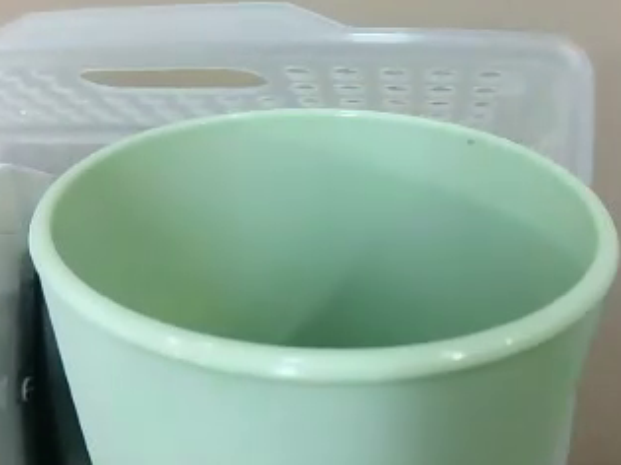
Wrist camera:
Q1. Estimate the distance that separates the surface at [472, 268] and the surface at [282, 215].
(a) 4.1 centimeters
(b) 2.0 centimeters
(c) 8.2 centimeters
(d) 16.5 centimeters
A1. a

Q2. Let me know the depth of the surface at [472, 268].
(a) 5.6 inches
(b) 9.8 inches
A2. a

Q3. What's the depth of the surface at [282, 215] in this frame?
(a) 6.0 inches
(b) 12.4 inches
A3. a

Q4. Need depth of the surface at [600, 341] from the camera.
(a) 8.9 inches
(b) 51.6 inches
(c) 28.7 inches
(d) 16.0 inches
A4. a

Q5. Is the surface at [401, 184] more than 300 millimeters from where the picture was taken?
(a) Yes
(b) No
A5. b

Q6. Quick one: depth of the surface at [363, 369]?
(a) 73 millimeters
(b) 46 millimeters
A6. a

